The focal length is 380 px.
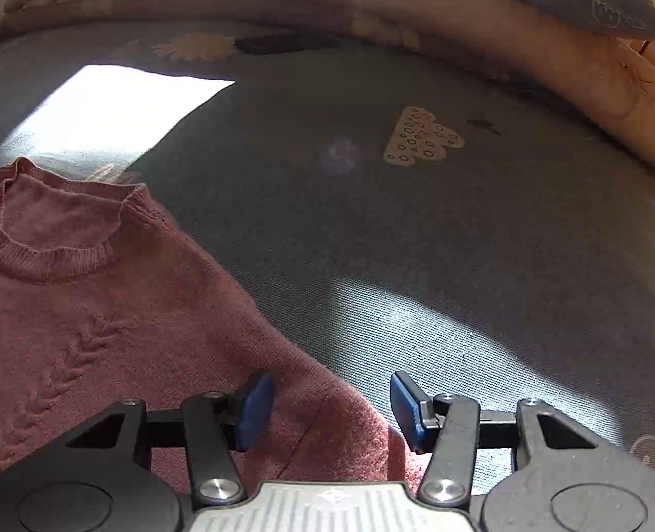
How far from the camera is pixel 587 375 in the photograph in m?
0.195

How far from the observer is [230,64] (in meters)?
0.449

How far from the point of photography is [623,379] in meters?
0.194

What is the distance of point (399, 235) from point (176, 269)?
0.145 m

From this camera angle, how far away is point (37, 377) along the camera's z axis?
0.150 metres

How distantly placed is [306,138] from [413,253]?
0.151 m

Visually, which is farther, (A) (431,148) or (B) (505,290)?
(A) (431,148)

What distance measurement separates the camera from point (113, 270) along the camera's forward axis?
0.198m

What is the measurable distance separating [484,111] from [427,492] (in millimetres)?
486

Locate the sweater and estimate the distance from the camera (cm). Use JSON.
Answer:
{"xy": [90, 328], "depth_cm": 17.4}

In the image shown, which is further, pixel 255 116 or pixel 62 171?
pixel 255 116

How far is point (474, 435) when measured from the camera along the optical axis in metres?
0.076

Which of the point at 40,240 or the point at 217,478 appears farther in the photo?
the point at 40,240

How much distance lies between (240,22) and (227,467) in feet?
2.497

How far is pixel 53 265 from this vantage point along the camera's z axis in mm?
197

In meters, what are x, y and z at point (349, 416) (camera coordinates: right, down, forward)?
(0.009, 0.065, 0.155)

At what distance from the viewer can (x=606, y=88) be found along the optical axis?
422 mm

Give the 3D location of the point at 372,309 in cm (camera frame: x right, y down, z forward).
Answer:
(2.5, 2.4, 21.2)
